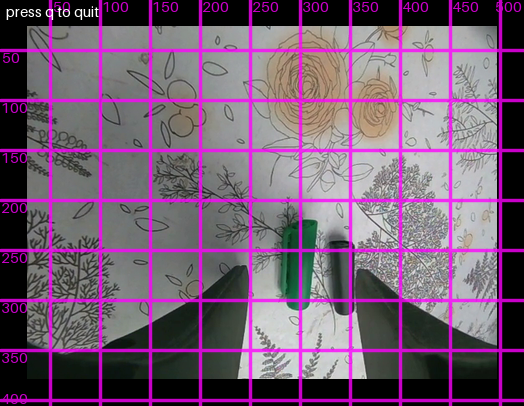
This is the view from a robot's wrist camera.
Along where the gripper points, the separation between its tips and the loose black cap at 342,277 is 0.6 inches.
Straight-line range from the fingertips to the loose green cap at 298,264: 0.4 inches.
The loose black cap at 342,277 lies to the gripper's right.
